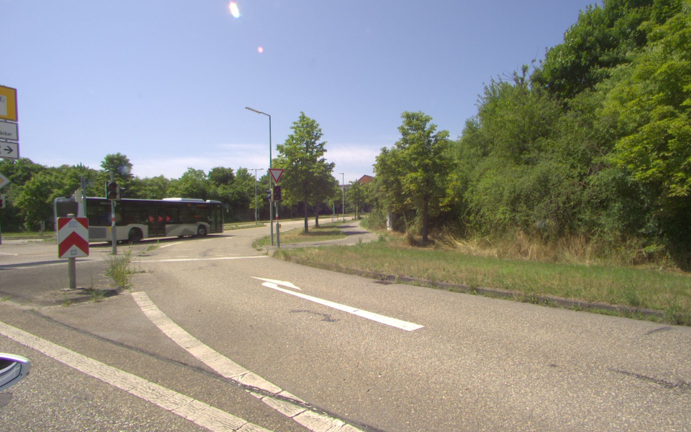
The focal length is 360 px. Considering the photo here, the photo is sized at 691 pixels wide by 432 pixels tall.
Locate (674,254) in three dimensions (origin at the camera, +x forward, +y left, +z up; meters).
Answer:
(10.39, -9.60, -1.07)

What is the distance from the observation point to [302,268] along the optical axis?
36.9 feet

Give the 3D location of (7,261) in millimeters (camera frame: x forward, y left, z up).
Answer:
(13079, 12460, -1611)

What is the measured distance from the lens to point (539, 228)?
13.4m

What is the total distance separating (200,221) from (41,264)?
1709cm

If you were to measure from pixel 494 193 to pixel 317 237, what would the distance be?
13.1m

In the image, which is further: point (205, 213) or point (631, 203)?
point (205, 213)

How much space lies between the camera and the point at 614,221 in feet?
38.0

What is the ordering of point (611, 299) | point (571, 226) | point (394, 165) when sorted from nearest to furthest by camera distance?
point (611, 299) → point (571, 226) → point (394, 165)

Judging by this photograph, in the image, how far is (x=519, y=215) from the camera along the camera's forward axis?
44.9ft

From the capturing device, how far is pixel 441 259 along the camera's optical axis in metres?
12.1

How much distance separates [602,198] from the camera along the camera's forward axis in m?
14.1

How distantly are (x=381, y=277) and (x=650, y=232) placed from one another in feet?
28.1

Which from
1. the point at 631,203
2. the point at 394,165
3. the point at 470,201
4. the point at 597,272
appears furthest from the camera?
the point at 394,165

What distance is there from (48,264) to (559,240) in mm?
17169

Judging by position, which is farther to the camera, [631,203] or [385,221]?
[385,221]

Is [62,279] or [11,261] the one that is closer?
[62,279]

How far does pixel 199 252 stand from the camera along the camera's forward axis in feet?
54.7

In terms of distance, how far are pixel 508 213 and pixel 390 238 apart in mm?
7396

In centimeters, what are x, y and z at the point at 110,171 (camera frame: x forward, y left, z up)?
(5320, 3514, 631)

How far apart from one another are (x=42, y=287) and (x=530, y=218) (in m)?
14.8

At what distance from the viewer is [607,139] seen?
12874 millimetres

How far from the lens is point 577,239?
1240 centimetres
